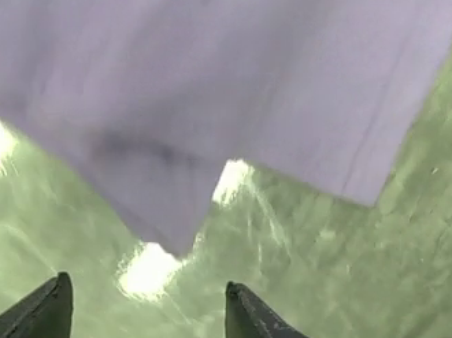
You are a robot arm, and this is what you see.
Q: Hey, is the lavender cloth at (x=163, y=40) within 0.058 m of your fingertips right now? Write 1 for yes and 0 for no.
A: 0
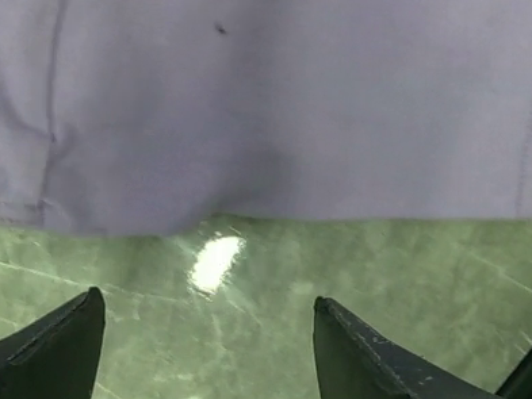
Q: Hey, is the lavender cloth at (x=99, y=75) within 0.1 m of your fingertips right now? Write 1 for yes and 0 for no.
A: 1
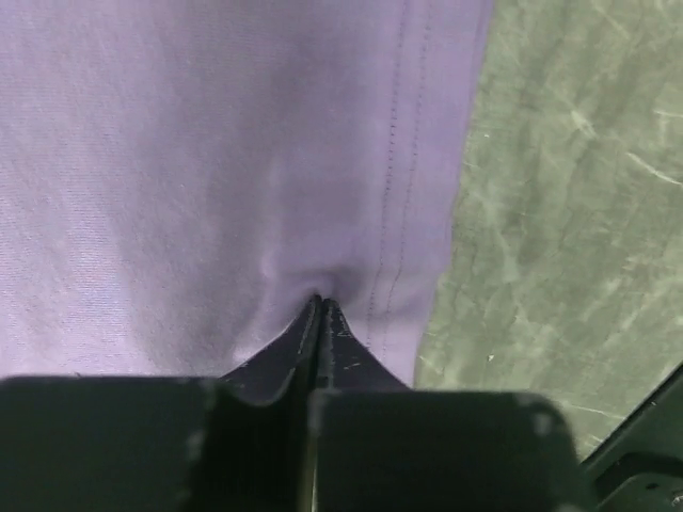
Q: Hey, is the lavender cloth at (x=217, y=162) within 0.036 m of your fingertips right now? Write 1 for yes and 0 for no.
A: 0
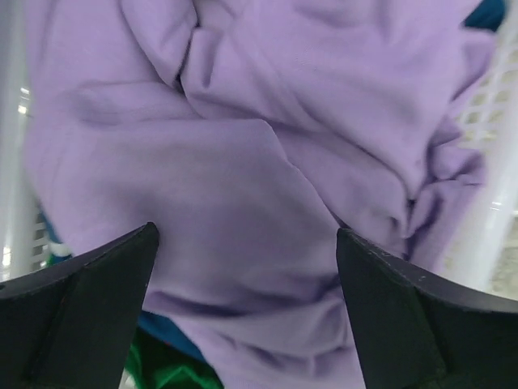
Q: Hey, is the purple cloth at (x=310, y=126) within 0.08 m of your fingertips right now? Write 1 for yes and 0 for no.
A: 1
